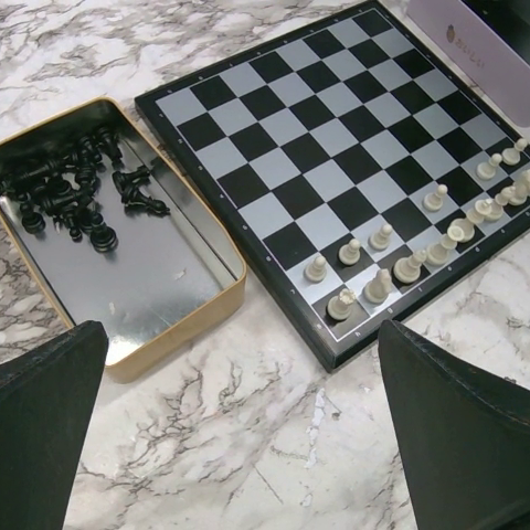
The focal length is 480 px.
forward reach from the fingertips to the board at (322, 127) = 28 cm
